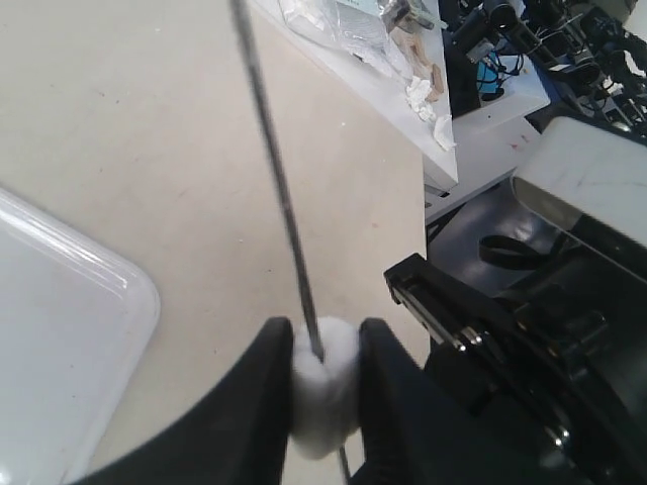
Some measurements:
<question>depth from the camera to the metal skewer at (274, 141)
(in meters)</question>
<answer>Looking through the camera, the metal skewer at (274, 141) is about 0.528m away.</answer>
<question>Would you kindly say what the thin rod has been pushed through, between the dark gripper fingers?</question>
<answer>The thin rod has been pushed through a soft-looking white lump between the gripper fingers.</answer>
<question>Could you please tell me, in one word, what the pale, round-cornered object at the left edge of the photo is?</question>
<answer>Tray</answer>
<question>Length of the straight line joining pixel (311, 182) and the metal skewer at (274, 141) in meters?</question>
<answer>Going straight from pixel (311, 182) to the metal skewer at (274, 141) covers 0.058m.</answer>
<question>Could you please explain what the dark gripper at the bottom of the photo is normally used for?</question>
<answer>It is normally used for grasping and holding objects.</answer>
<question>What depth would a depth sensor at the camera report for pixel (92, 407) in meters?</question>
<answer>The range from the camera to pixel (92, 407) is 0.265m.</answer>
